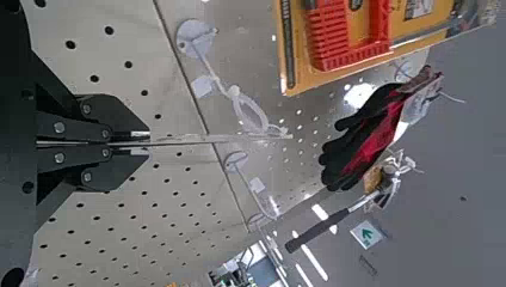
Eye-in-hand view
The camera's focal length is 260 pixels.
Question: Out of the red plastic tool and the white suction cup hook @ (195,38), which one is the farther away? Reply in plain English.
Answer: The white suction cup hook, it's more distant.

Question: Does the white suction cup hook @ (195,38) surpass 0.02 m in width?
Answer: Yep.

